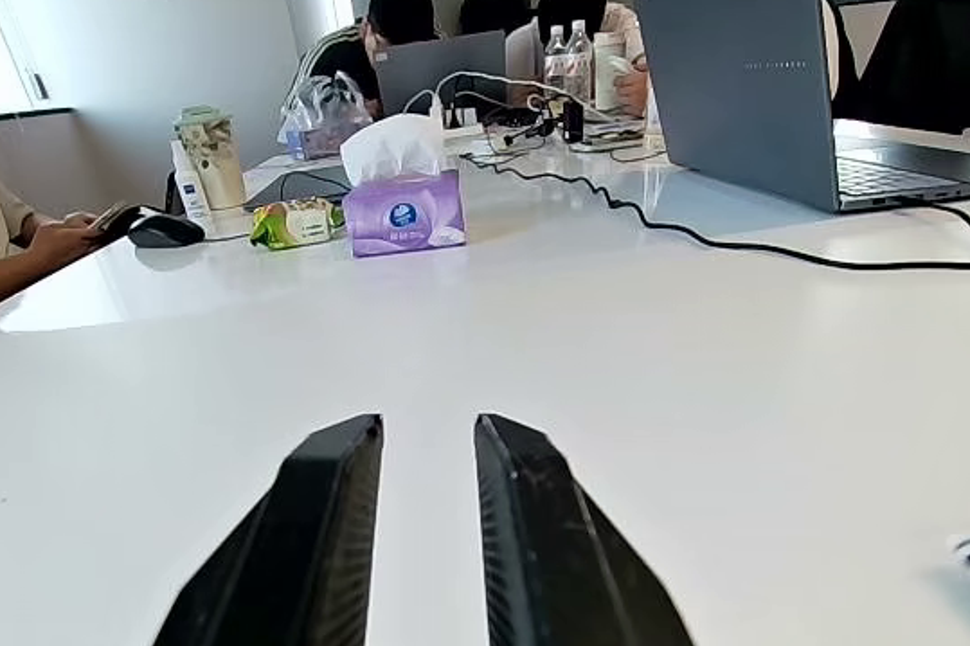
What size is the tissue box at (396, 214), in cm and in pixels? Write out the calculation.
True size: about 11.6 cm
Opposite edges: (346, 221), (462, 207)
Size in the image = sqrt((462 - 346)^2 + (221 - 207)^2) = 117 px
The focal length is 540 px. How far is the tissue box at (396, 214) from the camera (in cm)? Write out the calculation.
Distance from the camera = focal length * true size / size in the image = 540 * 11.6 / 117 = 53.5 cm
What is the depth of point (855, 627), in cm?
15.2
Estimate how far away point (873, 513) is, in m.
0.188
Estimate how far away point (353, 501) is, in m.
0.073
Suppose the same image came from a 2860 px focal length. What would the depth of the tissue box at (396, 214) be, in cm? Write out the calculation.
Distance from the camera = focal length * true size / size in the image = 2860 * 11.6 / 117 = 283.6 cm
